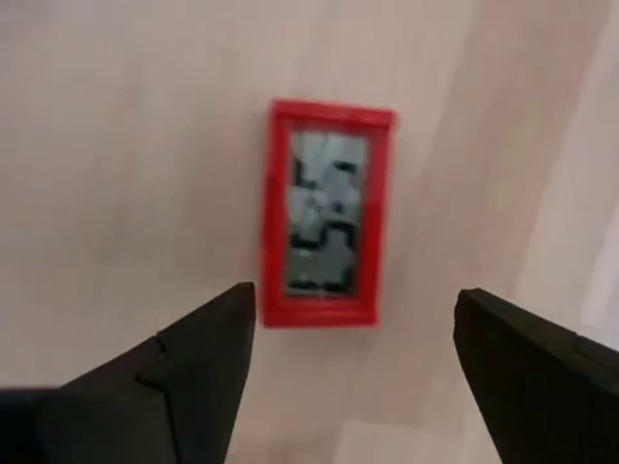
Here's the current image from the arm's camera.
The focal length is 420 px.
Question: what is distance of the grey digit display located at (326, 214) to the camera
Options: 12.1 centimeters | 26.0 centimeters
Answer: 12.1 centimeters

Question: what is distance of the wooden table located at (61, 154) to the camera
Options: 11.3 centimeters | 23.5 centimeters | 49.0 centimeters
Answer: 11.3 centimeters

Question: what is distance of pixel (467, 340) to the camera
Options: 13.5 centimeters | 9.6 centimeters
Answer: 9.6 centimeters

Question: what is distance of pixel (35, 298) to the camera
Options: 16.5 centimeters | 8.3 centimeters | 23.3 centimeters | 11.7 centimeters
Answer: 11.7 centimeters

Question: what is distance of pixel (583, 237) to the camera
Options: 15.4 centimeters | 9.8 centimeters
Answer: 15.4 centimeters

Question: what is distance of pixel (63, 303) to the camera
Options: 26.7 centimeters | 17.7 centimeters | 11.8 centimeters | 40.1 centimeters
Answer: 11.8 centimeters

